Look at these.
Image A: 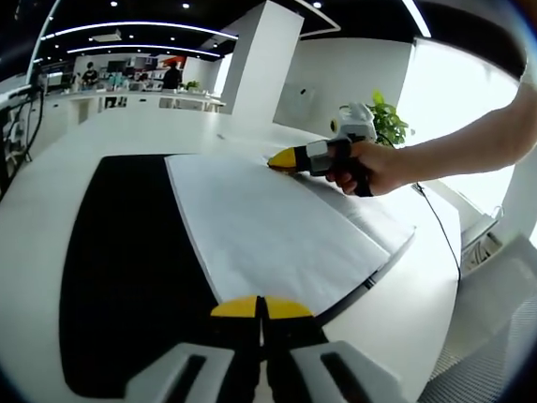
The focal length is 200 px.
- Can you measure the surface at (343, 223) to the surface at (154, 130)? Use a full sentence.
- The surface at (154, 130) lies at a distance from the surface at (343, 223) of about 47.7 cm.
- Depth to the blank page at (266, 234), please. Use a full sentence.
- The distance from the camera to the blank page at (266, 234) is 18.6 cm.
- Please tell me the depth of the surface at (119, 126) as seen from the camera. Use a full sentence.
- From the viewpoint of this photo, the surface at (119, 126) is 40.7 cm away.
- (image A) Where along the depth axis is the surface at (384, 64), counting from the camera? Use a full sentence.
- Measured from the camera, the surface at (384, 64) is 198.0 cm away.
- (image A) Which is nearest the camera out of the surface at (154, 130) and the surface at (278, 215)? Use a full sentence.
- Looking at the surface at (154, 130) and the surface at (278, 215), the camera sits closer to the surface at (278, 215).
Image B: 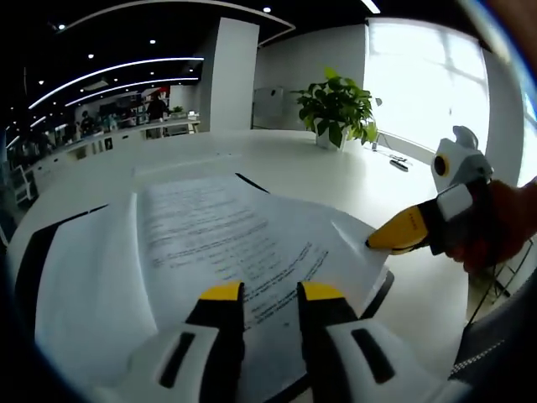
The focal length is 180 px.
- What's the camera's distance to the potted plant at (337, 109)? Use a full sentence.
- Measured from the camera, the potted plant at (337, 109) is 58.2 cm away.
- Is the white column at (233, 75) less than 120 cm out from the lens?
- no
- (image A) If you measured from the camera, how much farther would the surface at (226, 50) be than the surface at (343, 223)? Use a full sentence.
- The distance from the camera to the surface at (226, 50) exceeds that to the surface at (343, 223) by 489.8 cm.
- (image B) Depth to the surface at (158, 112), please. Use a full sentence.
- From the look of it, the surface at (158, 112) is 326.7 cm from the camera.
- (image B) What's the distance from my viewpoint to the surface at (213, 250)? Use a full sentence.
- The surface at (213, 250) lies at roughly 14.7 cm from the camera.
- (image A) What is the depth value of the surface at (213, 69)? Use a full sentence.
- From where the picture was taken, the surface at (213, 69) is about 569.2 cm away.
